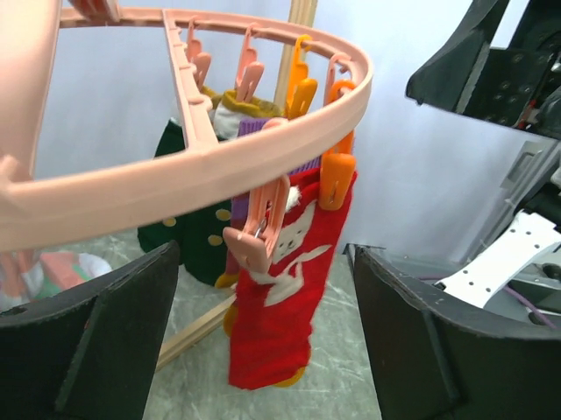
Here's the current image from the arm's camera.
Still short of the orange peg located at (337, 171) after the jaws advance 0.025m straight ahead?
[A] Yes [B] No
A
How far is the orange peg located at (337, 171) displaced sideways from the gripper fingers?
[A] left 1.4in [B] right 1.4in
B
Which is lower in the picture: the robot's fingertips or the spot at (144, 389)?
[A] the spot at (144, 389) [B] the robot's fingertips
A
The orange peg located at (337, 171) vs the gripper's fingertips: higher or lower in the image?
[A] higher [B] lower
A
